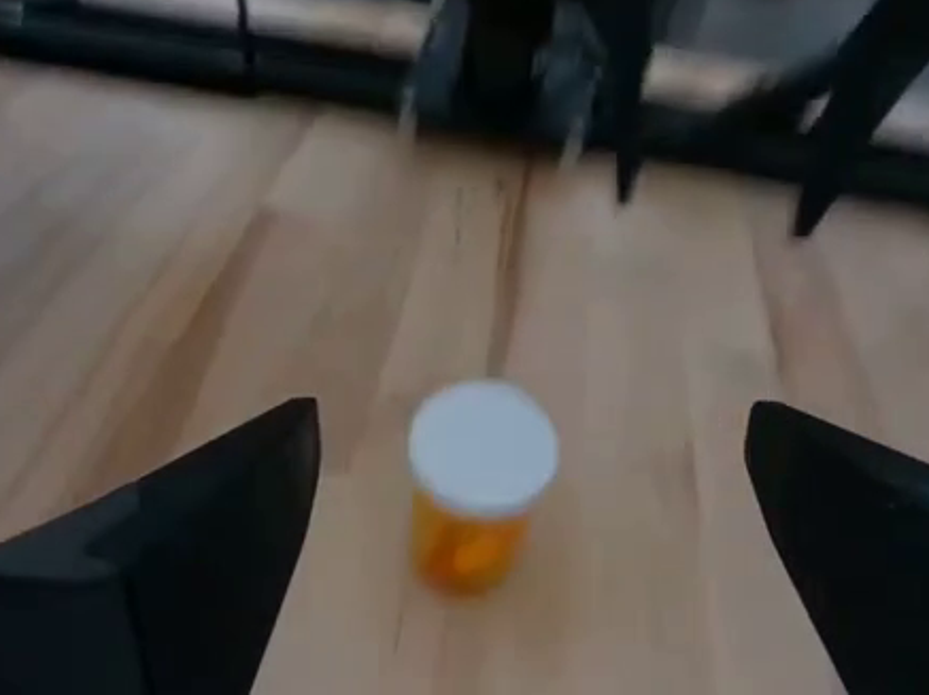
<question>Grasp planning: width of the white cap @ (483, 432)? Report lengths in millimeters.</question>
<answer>44</answer>
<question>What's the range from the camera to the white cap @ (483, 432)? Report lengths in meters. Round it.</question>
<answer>0.21</answer>
